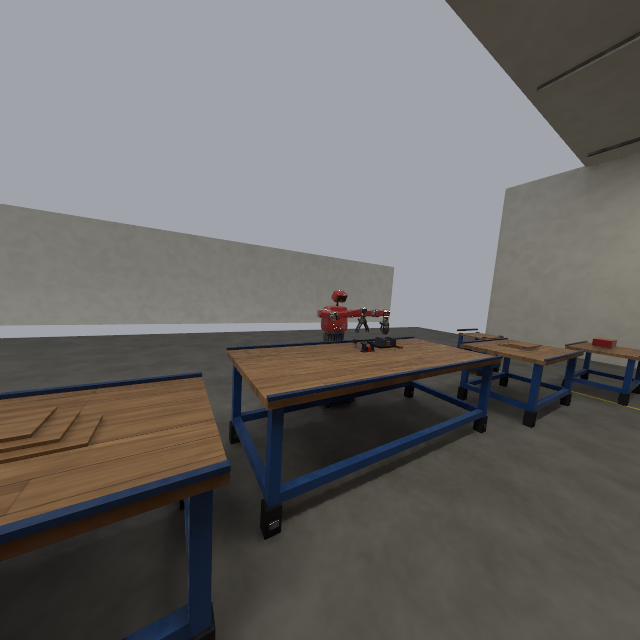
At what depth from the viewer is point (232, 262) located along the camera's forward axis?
30.564 ft

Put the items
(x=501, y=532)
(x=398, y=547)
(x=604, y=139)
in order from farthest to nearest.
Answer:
(x=604, y=139) > (x=501, y=532) > (x=398, y=547)

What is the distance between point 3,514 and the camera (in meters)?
0.59

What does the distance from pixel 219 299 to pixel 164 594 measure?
353.35 inches

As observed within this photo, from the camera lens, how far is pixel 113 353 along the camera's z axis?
4659 mm

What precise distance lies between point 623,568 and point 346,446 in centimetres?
172.3

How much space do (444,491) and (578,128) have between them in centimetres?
842.8

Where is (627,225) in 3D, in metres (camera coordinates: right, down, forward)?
(8.139, -2.501, 6.342)

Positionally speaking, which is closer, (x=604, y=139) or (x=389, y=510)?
(x=389, y=510)

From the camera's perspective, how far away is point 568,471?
2108 mm

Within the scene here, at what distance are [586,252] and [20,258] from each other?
1590.9cm

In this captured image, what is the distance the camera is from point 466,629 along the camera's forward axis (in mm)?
1046

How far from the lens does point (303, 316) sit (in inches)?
441.98

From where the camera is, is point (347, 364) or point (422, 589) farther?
point (347, 364)

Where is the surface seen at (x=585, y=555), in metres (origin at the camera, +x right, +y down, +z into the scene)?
(1.545, 1.370, 1.394)

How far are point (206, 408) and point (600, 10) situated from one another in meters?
6.83

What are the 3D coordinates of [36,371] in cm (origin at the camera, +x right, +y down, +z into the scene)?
(-419.8, 76.3, 354.8)

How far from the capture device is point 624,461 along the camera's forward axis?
2.30 m

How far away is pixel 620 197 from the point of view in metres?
6.44

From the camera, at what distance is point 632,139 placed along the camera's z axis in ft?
18.80

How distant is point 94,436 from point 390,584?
1.52m

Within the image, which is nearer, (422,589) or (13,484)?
(13,484)

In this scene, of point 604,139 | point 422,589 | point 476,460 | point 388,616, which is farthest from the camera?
point 604,139
